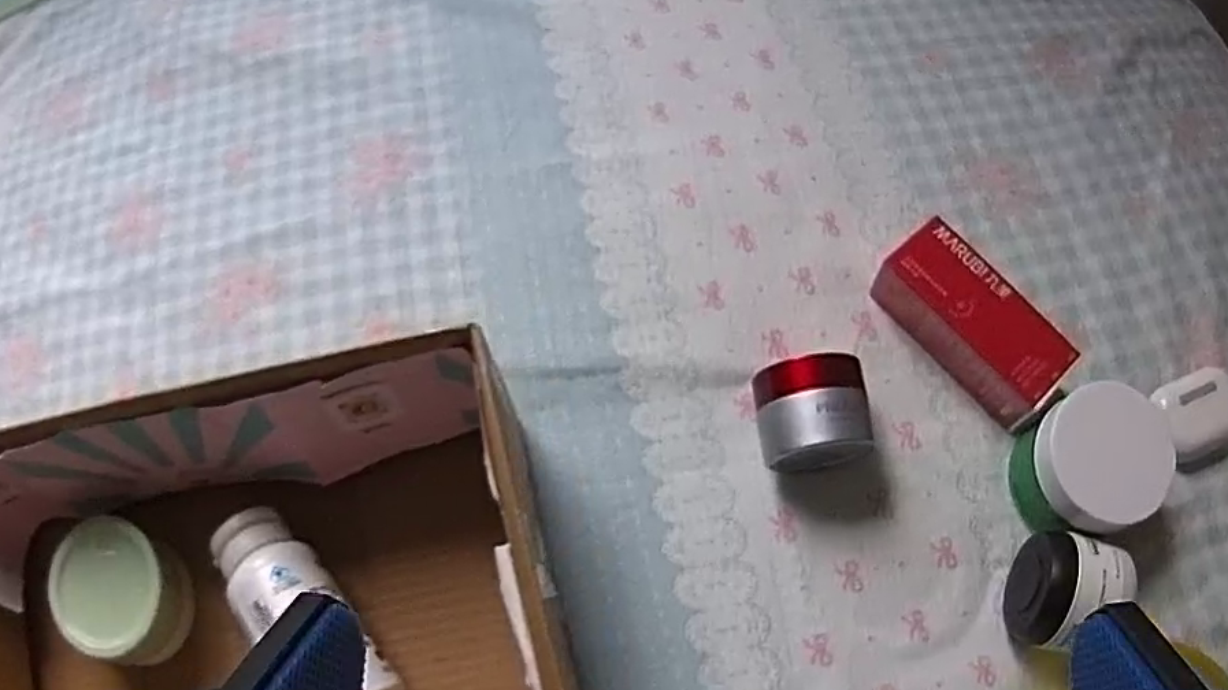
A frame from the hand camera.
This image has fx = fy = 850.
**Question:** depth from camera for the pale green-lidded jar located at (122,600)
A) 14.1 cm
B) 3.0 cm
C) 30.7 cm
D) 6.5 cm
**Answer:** C

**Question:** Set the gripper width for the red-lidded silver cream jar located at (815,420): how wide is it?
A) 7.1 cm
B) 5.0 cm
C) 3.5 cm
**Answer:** B

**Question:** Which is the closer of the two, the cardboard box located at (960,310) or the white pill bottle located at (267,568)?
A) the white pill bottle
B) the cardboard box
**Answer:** A

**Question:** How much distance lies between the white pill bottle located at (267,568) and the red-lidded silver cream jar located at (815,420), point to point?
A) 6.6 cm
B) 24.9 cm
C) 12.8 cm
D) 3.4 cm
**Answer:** B

